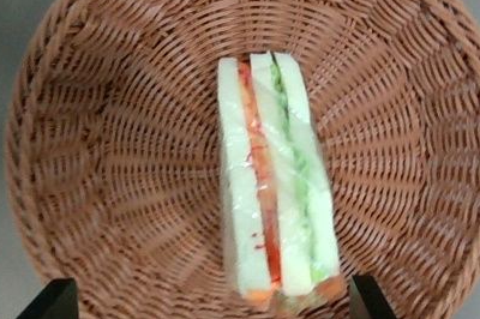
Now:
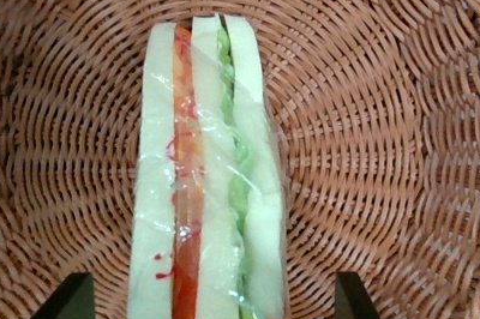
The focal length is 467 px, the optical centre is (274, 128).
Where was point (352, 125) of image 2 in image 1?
[371, 135]
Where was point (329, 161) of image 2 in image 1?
[354, 163]
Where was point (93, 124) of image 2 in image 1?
[168, 136]
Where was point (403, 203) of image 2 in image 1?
[411, 194]
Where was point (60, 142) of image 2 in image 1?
[142, 150]
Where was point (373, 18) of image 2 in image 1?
[388, 51]
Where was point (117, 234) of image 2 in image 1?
[188, 221]
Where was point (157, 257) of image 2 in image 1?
[254, 235]
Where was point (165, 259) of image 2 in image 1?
[259, 236]
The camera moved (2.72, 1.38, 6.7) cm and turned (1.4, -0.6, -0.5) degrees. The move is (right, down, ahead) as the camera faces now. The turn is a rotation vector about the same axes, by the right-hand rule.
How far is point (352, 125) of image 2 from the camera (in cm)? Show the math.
In image 1: (371, 135)
Lens distortion: small
Without the rotation = (371, 135) rotated by (-1.4, 0.6, 0.5) degrees = (376, 147)
Disparity in x = 376 - 352 = 24 px
Pixels from centre = 376 - 274 = 102 px
Depth = (focal length × move right - pixels from centre × move ahead) / disparity = (467 × 2.72 - 102 × 6.7) / 24 = (1270.24 - 683.4) / 24 = 586.84 / 24 = 24.5 cm
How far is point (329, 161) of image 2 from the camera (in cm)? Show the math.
In image 1: (354, 163)
Lens distortion: small
Without the rotation = (354, 163) rotated by (-1.4, 0.6, 0.5) degrees = (359, 175)
Disparity in x = 359 - 329 = 30 px
Pixels from centre = 359 - 274 = 85 px
Depth = (focal length × move right - pixels from centre × move ahead) / disparity = (467 × 2.72 - 85 × 6.7) / 30 = (1270.24 - 569.5) / 30 = 700.74 / 30 = 23.4 cm
